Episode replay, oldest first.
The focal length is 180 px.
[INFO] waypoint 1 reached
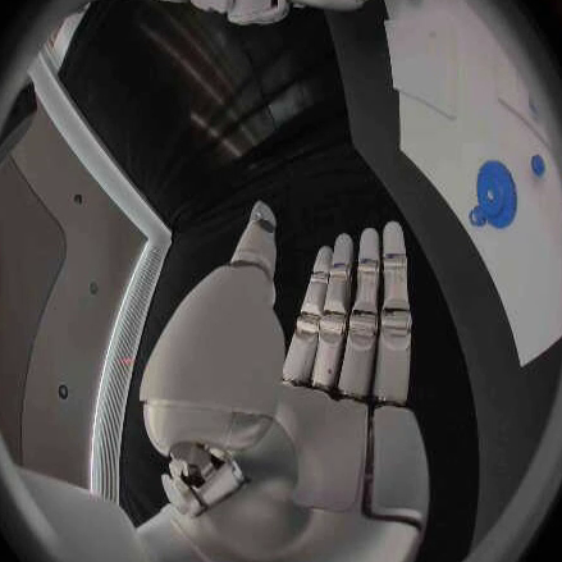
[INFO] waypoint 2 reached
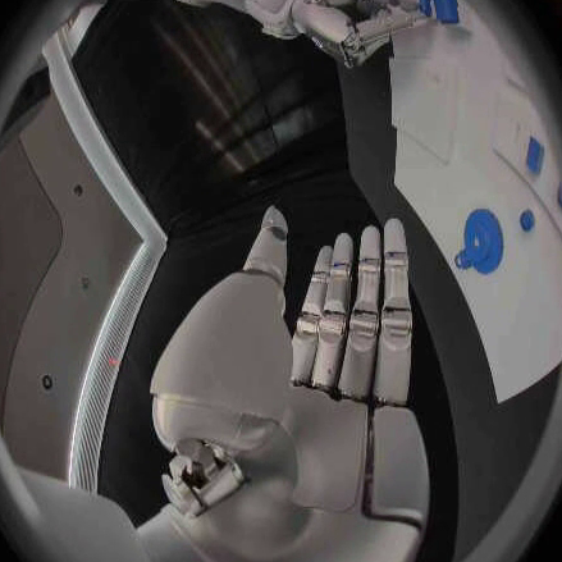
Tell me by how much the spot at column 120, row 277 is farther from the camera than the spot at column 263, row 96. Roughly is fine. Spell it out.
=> three hundred seventy-three millimetres
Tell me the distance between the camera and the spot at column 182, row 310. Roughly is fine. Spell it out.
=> one thousand fourteen millimetres
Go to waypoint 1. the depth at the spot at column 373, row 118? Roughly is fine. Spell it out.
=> three hundred sixty-one millimetres
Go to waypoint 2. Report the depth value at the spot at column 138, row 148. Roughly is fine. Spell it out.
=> eight hundred sixty-three millimetres
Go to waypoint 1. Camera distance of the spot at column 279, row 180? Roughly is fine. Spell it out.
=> one thousand forty-one millimetres
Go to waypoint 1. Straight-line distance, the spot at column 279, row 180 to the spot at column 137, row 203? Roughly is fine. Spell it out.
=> one thousand two hundred thirty-six millimetres
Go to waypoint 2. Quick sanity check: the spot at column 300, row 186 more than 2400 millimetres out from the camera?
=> no
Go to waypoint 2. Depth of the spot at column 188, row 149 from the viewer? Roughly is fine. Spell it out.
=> nine hundred nineteen millimetres
